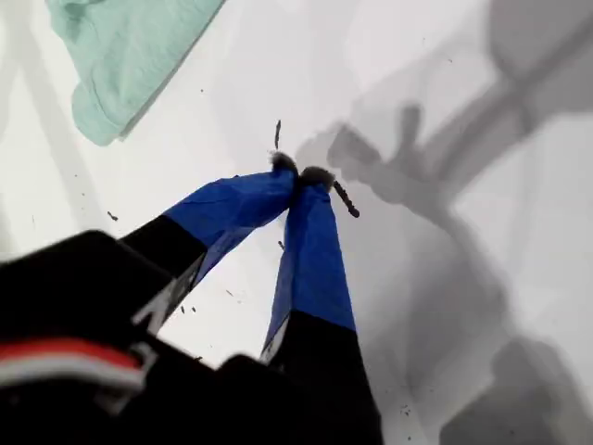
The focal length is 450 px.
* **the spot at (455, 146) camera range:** 5.8 inches.
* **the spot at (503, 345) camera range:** 6.0 inches.
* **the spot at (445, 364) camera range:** 6.6 inches.
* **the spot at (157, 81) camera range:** 8.8 inches.
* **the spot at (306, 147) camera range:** 7.2 inches.
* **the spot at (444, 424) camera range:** 6.8 inches.
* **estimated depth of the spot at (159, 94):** 9.1 inches.
